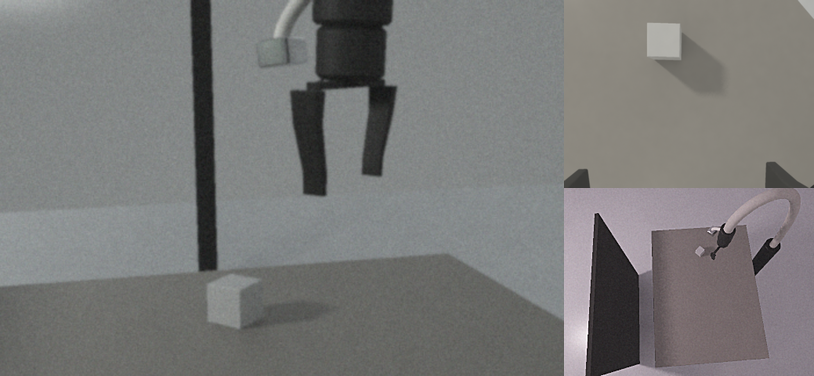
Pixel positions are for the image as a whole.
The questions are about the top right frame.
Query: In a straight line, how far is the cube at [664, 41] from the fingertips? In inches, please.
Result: 5.5 inches in a straight line.
